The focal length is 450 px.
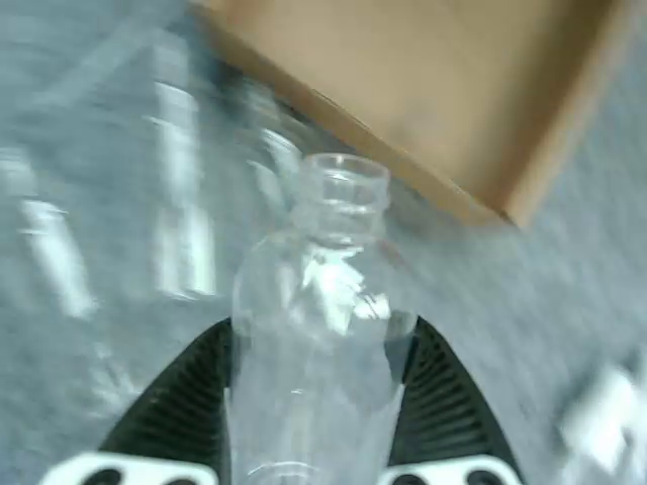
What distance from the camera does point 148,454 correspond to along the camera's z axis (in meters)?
0.079

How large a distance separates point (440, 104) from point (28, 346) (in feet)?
0.723

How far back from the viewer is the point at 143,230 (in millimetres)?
211

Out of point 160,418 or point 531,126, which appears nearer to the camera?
point 160,418

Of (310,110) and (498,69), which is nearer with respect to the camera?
(310,110)

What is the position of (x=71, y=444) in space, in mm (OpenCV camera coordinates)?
(-116, 88, 200)

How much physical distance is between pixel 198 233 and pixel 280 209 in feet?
0.131

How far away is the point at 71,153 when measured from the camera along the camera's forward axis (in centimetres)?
20.9

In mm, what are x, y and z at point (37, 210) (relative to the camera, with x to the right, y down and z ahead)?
(-134, -14, 206)

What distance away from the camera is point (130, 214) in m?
0.210

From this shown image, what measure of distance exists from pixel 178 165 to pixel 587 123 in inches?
8.22

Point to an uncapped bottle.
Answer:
(339,193)

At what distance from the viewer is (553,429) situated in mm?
227

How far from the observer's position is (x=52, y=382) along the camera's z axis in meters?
0.201

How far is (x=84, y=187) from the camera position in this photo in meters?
0.209

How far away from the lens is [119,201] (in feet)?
0.689

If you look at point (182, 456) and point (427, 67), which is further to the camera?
point (427, 67)

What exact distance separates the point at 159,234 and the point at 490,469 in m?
0.177
